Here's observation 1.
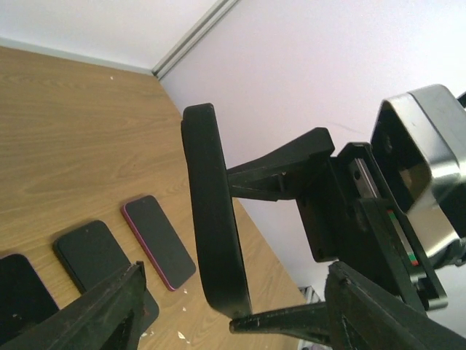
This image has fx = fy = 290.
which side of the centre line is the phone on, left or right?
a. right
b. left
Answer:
b.
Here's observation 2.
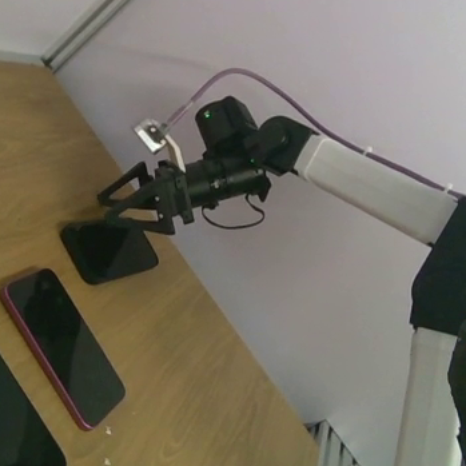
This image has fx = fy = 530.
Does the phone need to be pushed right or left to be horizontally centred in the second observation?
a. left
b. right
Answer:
b.
